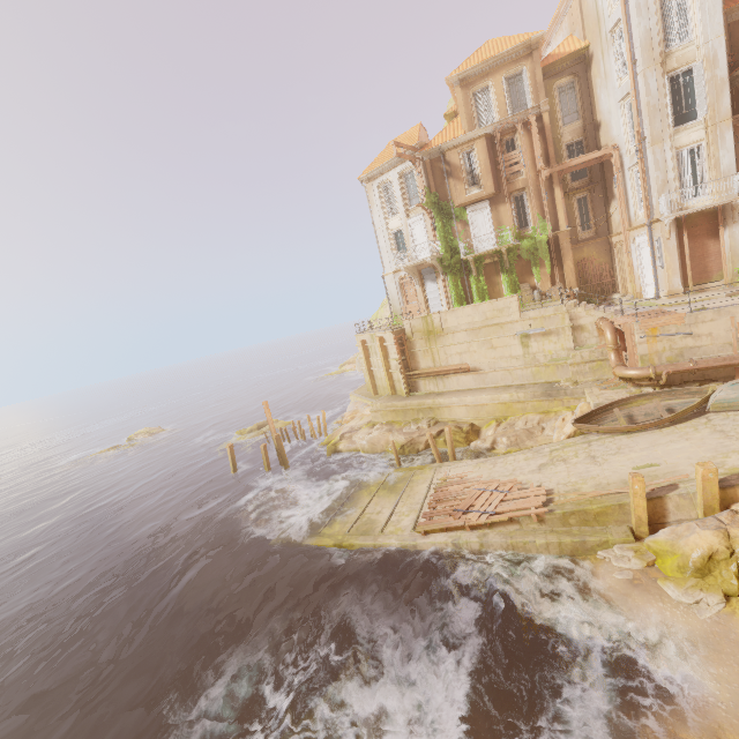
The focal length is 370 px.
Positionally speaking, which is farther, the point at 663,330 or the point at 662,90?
the point at 662,90

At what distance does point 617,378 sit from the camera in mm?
19859

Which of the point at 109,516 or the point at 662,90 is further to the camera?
the point at 109,516

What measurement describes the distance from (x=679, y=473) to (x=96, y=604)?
25725 millimetres

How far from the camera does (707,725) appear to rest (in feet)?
24.6

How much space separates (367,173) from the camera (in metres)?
31.1

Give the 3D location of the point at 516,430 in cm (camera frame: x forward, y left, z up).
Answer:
(2139, -852, -351)

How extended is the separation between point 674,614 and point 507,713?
5177mm

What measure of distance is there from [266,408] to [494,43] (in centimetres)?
3030

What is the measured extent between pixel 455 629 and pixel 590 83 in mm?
32474

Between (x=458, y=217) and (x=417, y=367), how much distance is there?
1197cm

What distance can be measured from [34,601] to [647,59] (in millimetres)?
43257

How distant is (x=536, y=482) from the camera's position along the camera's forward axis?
15.8 metres

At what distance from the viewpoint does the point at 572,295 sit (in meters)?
24.6

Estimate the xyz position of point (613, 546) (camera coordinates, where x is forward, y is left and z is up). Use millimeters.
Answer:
(12117, -8009, -5812)

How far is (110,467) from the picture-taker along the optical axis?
44.8 m

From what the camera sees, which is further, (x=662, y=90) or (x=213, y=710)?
(x=662, y=90)

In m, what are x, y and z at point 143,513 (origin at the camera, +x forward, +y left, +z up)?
(27.94, 17.07, -10.87)

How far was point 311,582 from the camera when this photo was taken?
52.0 feet

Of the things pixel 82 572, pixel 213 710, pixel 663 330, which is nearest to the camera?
pixel 213 710

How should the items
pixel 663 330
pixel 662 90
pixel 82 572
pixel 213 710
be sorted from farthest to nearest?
1. pixel 82 572
2. pixel 662 90
3. pixel 663 330
4. pixel 213 710

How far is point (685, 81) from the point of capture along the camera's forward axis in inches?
764

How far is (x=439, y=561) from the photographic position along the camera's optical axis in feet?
48.0
